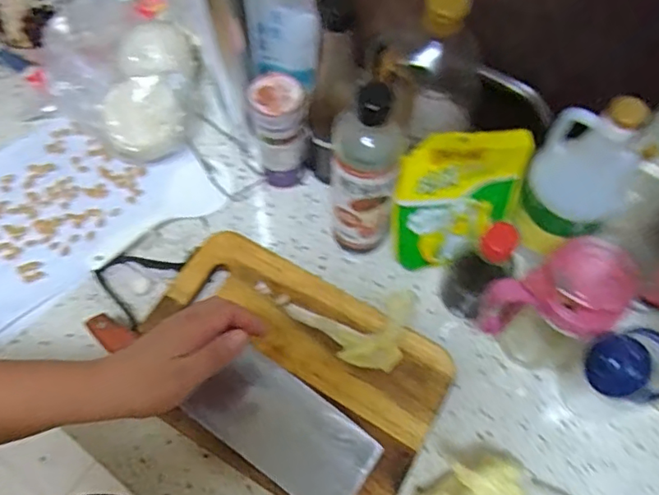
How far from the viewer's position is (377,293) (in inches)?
23.46

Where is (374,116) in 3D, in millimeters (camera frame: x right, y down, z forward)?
(35, -102, 428)

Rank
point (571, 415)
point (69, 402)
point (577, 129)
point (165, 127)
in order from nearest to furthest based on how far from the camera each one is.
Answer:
1. point (69, 402)
2. point (577, 129)
3. point (571, 415)
4. point (165, 127)

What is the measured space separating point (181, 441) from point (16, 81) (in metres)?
0.53

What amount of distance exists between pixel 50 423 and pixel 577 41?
1.708ft

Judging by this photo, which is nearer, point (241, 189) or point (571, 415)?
point (571, 415)

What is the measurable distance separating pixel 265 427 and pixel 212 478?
68mm

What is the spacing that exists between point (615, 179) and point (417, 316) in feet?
0.76

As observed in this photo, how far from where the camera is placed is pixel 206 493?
0.51 metres

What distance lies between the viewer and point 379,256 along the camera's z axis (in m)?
0.61

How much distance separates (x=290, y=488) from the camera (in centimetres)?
50.6

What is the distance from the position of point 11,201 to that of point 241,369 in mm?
355

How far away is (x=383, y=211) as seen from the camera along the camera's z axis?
21.04 inches

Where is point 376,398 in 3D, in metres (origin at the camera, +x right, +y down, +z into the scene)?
(0.045, 0.144, 0.524)

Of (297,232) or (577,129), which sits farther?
(297,232)

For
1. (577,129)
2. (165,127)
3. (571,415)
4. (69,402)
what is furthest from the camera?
(165,127)

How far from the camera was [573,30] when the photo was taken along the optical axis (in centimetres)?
48.6

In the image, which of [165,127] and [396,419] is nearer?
[396,419]

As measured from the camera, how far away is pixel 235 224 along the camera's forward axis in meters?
0.64

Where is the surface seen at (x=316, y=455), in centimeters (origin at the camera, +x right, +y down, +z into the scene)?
(-1.2, 19.4, 51.1)

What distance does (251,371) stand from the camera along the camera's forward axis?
53.2 cm

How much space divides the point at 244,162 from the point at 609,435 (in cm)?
49.7

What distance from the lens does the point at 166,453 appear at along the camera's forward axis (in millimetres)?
525
